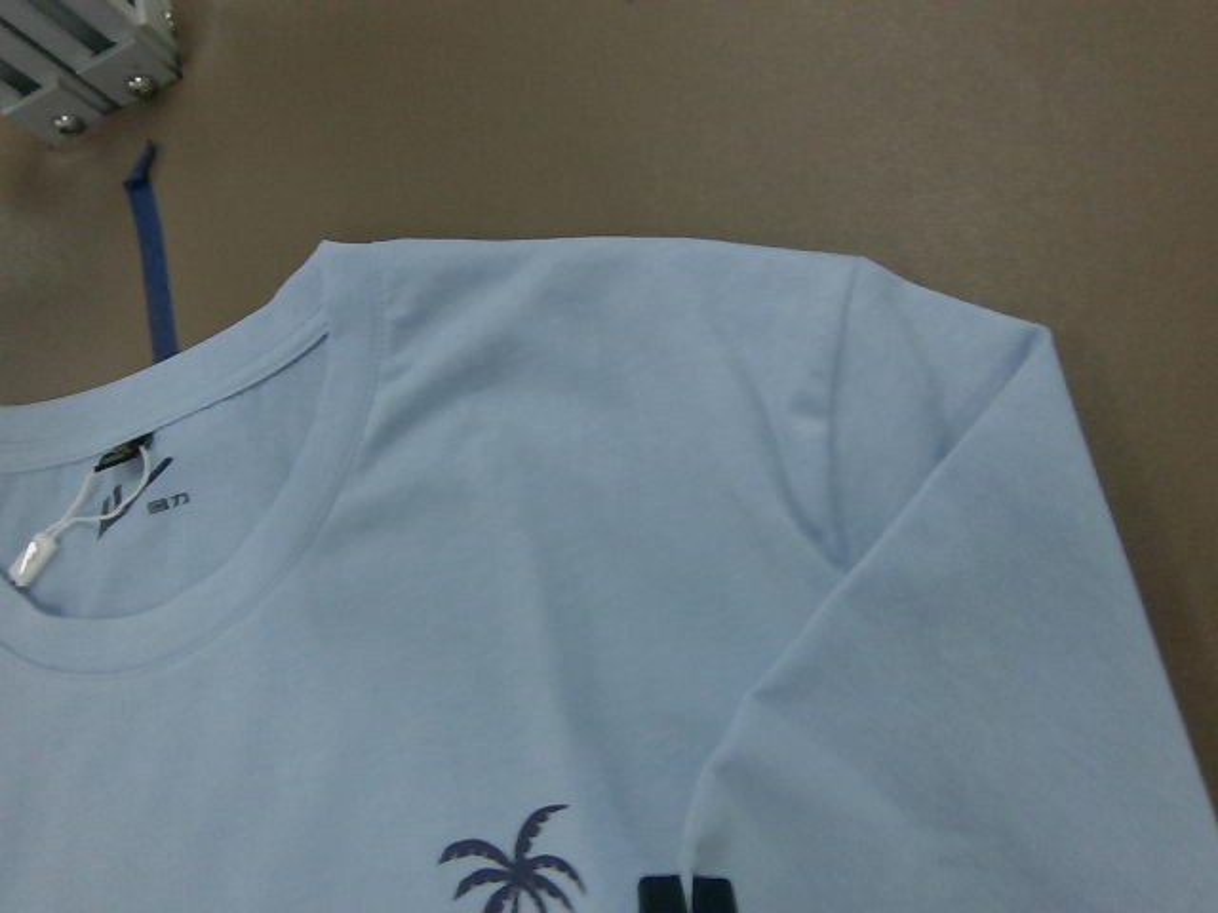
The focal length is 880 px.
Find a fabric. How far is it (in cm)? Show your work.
Position in the image: (547, 571)
Edges: (42, 575), (1129, 575)
Span in the image = 1129 - 42 = 1087 px
True span ~ 32.0 cm
Depth = focal length * true span / span in the image = 880 * 32.0 / 1087 = 25.9 cm
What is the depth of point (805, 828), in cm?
19.9
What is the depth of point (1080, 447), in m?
0.21
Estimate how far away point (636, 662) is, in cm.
22.7
